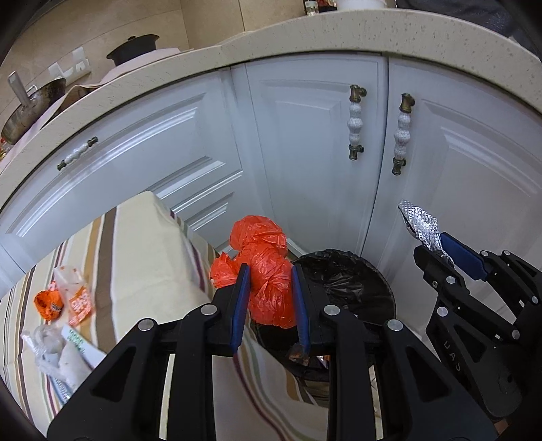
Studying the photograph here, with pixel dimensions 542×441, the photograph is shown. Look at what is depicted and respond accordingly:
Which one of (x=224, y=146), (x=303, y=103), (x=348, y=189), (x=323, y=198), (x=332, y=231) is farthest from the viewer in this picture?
(x=224, y=146)

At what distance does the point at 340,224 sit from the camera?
0.460 metres

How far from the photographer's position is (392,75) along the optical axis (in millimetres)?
193

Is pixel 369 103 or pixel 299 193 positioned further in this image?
pixel 299 193

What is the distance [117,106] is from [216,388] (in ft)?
1.663

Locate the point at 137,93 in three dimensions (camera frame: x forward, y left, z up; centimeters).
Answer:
(31.5, 28.5, 26.8)

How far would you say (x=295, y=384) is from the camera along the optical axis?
0.245 m

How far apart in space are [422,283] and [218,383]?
1.333 feet

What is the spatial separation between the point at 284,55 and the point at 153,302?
42.6 cm

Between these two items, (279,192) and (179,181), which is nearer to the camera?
(179,181)

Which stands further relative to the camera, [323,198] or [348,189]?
[323,198]

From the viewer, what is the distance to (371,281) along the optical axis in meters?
0.399

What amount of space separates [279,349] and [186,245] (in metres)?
0.281

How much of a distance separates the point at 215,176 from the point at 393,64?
1.707 feet

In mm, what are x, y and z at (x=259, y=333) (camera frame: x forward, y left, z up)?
(339, 22, -206)

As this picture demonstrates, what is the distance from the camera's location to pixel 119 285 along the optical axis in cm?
17.2

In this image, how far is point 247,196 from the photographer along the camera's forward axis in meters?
0.695

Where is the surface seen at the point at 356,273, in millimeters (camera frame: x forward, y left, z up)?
(435, -190, -122)

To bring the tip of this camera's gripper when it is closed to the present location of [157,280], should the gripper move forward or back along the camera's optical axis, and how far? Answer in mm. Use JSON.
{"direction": "forward", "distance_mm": 43}

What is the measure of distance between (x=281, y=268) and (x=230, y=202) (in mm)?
567

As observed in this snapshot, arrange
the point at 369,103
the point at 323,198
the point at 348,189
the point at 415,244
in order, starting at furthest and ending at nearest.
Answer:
the point at 323,198, the point at 348,189, the point at 415,244, the point at 369,103

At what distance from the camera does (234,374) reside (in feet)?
0.445

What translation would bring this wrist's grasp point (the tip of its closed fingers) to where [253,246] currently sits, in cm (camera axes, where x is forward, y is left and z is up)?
(0.1, 1.2, 1.8)

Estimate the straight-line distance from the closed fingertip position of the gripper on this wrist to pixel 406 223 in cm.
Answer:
12.1

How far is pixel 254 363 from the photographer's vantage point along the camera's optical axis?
7.24 inches

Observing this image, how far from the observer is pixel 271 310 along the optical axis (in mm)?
108

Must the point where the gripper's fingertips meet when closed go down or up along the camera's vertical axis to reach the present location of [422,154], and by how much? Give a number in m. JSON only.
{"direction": "up", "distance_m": 0.125}
